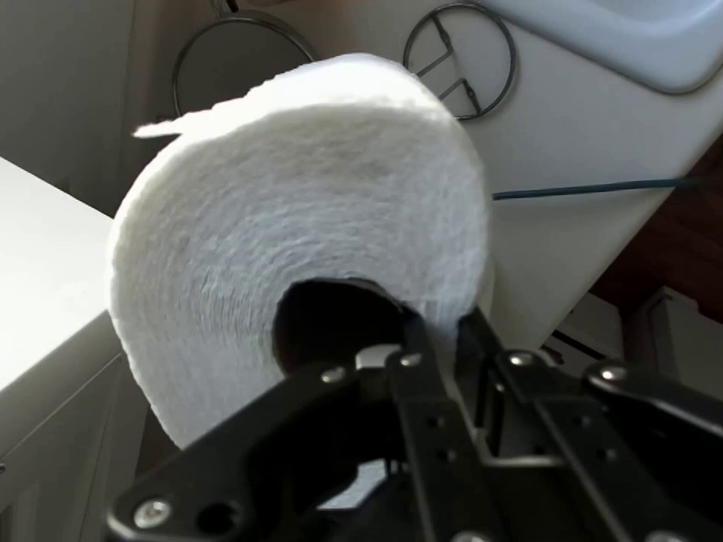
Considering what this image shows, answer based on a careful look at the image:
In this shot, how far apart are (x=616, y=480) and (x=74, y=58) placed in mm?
663

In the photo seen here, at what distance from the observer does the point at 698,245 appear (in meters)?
1.521

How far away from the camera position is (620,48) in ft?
1.859

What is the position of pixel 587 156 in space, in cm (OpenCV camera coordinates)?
(25.2, -12.8, 63.4)

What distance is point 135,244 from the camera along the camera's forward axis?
0.135 meters

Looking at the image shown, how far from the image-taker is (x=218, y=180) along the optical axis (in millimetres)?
131

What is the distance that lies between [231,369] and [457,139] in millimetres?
88

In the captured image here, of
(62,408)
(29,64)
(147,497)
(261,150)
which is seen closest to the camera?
(147,497)

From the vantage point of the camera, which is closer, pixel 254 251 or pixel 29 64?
pixel 254 251

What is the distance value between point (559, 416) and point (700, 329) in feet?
5.302

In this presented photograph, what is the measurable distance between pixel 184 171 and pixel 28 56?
528 millimetres

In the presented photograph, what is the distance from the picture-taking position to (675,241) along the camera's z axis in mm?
1537

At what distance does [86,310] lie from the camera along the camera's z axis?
0.229m

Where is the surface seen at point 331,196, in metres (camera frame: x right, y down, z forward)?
(-0.008, -0.019, 0.138)

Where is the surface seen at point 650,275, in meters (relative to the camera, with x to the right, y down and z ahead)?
(0.810, 0.012, 1.596)

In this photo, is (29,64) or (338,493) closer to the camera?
(338,493)

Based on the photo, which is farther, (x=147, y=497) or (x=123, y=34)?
(x=123, y=34)

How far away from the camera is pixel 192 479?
0.292 ft

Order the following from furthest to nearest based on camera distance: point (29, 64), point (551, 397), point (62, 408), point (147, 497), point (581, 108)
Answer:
point (581, 108) > point (29, 64) > point (62, 408) > point (551, 397) > point (147, 497)

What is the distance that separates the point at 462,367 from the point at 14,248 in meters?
0.203

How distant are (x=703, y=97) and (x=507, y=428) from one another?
58.2 centimetres

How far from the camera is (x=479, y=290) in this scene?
0.152m

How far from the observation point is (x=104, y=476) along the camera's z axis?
36.2cm
